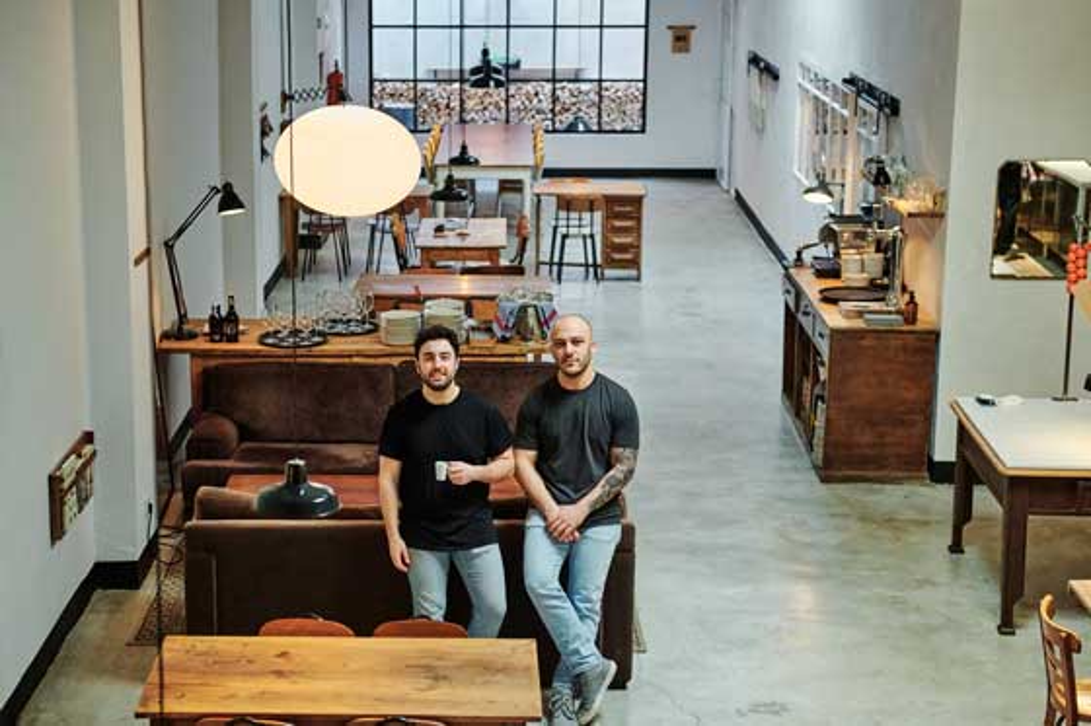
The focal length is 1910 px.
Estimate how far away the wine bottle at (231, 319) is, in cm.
1117.2
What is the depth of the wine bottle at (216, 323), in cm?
1117.2
